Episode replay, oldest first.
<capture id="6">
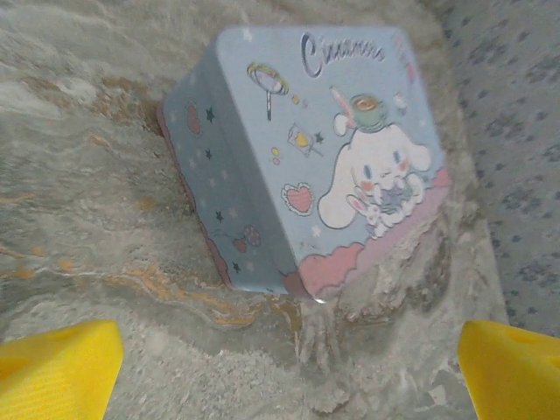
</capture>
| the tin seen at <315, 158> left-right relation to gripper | Right. |
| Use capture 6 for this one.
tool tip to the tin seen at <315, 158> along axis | 93 millimetres. |
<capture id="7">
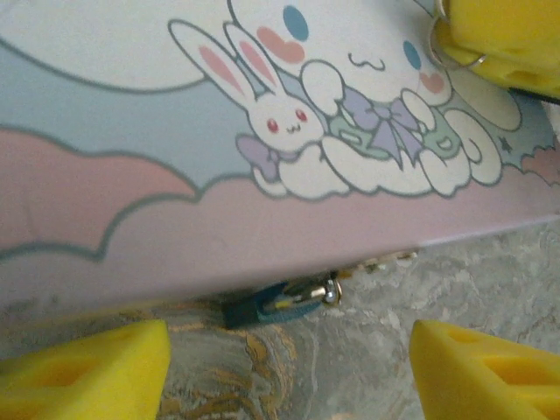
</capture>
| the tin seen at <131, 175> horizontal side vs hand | Left. |
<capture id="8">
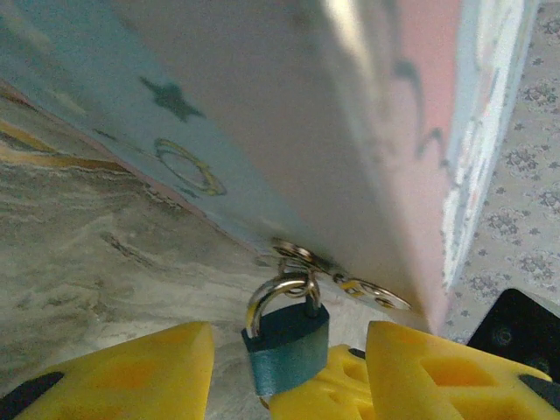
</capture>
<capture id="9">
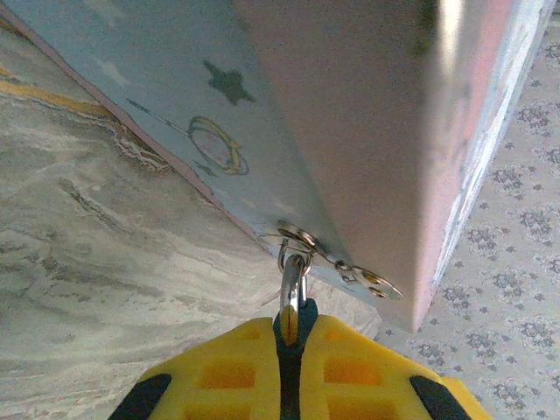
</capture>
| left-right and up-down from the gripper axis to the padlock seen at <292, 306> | Right: 1 millimetre, up: 13 millimetres. |
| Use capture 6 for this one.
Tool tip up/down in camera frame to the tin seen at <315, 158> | Up. |
